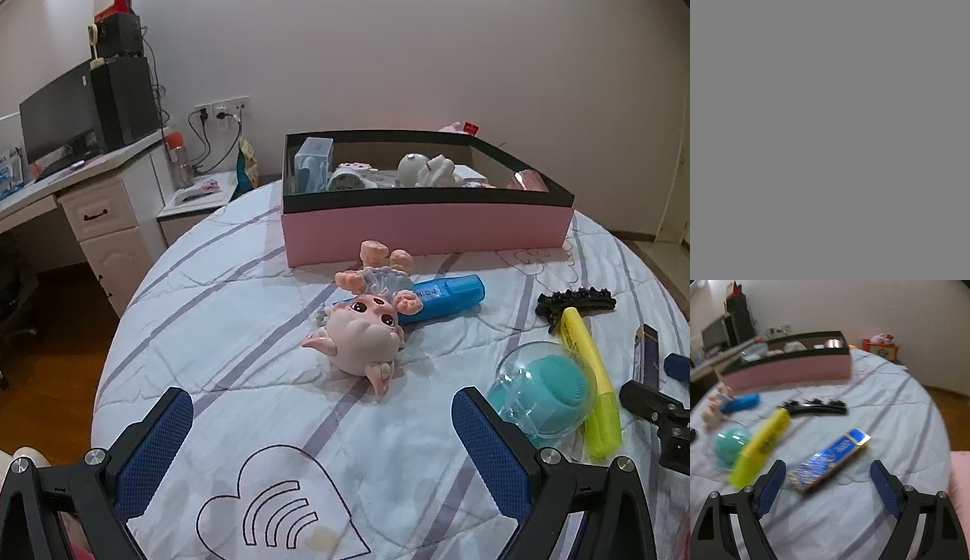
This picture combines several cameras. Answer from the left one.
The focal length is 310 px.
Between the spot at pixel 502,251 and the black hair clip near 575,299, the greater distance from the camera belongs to the spot at pixel 502,251.
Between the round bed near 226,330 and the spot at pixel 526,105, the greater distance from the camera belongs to the spot at pixel 526,105.
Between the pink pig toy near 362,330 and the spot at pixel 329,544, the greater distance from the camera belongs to the pink pig toy near 362,330.
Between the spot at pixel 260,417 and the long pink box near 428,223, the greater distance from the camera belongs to the long pink box near 428,223.
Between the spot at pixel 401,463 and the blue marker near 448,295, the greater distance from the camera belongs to the blue marker near 448,295.
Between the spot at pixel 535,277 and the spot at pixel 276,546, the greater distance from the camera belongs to the spot at pixel 535,277.
